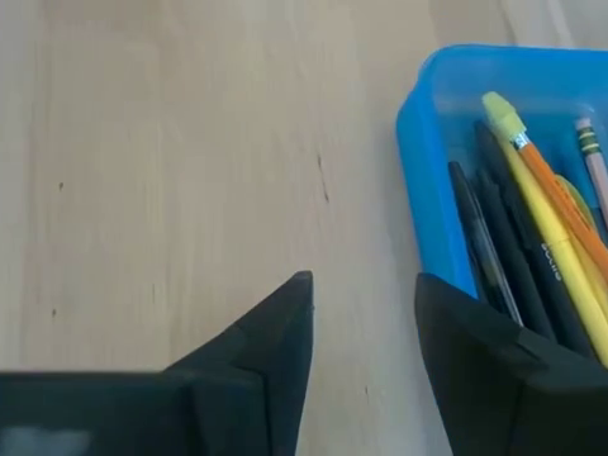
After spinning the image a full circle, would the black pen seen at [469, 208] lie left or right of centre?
Right.
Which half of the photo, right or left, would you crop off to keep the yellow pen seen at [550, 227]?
Left.
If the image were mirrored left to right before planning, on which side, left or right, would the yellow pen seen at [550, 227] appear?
Left.
